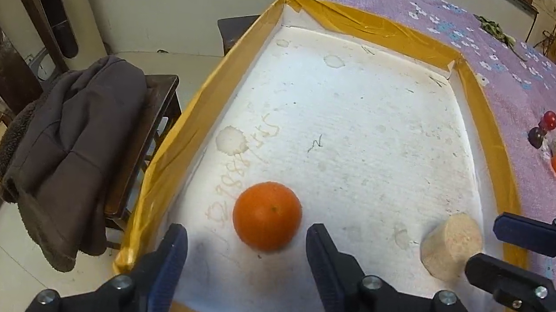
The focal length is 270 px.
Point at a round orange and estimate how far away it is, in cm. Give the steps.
Location: (267, 216)
Edge pixels: (248, 246), (284, 185)
Size in the image = √((284 − 248)² + (246 − 185)²) = 71 px
Physical size ≈ 3.5 cm
Distance = focal length × physical size / size in the image = 270 × 3.5 / 71 = 13.3 cm
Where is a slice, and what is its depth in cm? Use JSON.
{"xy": [452, 245], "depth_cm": 11.0}
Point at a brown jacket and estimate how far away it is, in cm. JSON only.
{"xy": [74, 142], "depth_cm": 47.6}
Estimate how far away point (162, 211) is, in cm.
13.0
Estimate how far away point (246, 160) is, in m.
0.17
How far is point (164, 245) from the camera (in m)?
0.10
